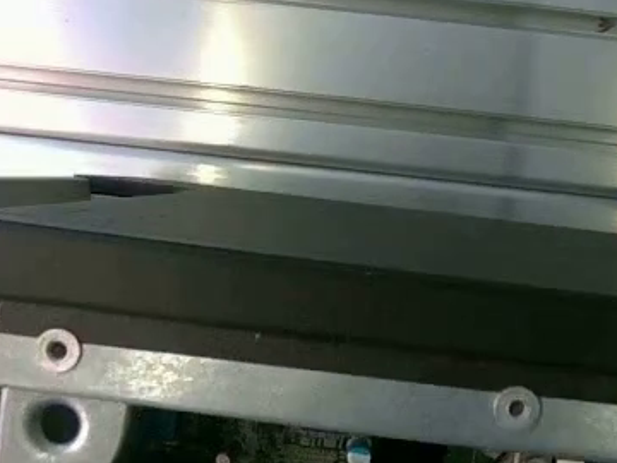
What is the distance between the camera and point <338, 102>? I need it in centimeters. Roughly 24.6 centimeters.
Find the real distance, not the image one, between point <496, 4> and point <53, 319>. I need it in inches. Roughly 8.1 inches.
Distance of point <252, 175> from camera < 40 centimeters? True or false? True.
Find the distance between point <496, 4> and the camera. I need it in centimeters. Roughly 23.6 centimeters.
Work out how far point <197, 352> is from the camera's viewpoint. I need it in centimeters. Roughly 7.5 centimeters.
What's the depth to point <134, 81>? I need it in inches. Roughly 9.8 inches.
